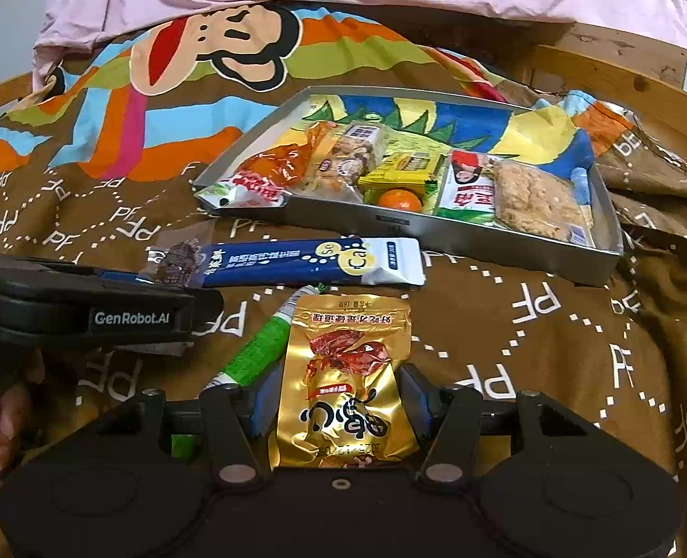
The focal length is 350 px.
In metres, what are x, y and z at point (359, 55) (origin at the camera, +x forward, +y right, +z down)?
(0.452, 0.025, -0.335)

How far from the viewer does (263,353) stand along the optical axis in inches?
6.71

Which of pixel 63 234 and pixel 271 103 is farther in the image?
pixel 271 103

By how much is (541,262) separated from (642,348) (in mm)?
93

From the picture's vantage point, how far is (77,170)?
30.9cm

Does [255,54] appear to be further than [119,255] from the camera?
Yes

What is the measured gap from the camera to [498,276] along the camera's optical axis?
0.210 metres

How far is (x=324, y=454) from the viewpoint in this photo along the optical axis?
0.363 feet

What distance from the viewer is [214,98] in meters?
0.411

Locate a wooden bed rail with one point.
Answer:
[621,79]

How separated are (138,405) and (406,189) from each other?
23.1 cm

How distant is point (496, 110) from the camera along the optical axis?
0.367m

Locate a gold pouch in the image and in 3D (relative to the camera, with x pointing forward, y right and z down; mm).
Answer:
(347, 377), at (132, 2, 38)

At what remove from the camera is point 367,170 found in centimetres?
29.1

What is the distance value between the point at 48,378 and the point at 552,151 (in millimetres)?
475

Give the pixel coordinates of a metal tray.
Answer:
[384,230]

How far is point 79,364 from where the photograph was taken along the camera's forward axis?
139 mm

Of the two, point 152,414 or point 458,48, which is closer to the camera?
point 152,414

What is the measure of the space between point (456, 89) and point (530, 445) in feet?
1.551

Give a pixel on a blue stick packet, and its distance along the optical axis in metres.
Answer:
(309, 261), 0.220 metres

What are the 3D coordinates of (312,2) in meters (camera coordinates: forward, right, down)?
(0.509, -0.058, -0.518)

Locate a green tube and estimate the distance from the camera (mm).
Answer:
(256, 348), 173 mm
